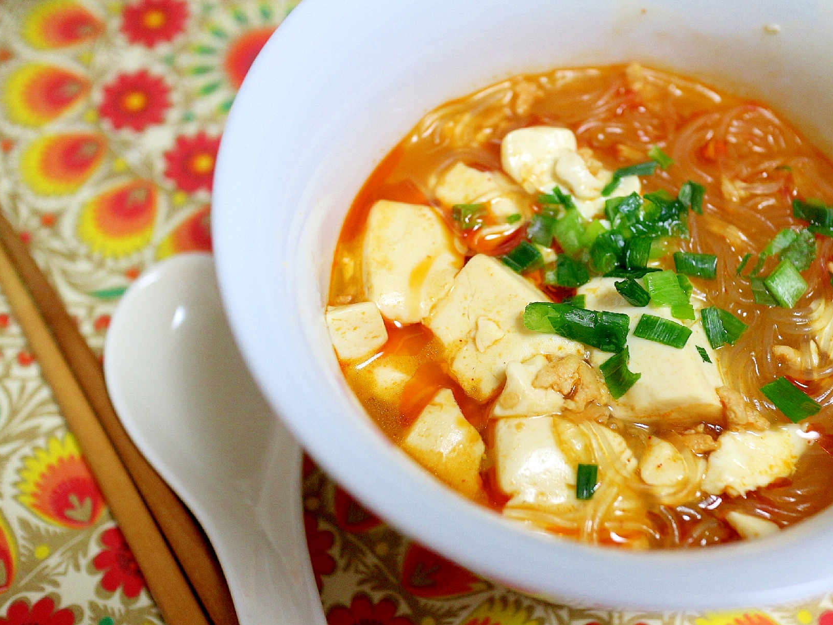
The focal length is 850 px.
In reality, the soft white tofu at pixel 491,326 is 3 cm wide.
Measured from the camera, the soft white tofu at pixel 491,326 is 19 cm away.
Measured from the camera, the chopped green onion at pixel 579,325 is 19 cm away.
